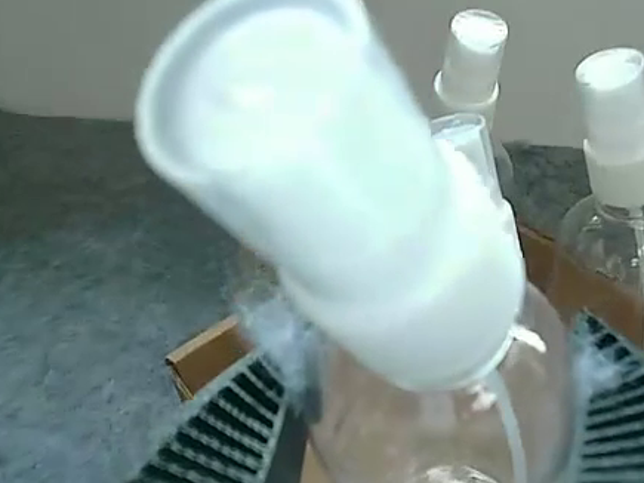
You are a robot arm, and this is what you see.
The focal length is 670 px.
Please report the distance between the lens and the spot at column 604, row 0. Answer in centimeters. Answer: 33.7 cm
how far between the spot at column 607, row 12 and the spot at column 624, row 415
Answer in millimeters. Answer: 306 mm
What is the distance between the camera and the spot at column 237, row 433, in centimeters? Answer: 10.0 cm
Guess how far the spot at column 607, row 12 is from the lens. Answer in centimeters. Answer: 34.1 cm
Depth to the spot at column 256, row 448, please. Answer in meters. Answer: 0.098 m
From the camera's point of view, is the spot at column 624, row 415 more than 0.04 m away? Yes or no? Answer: yes
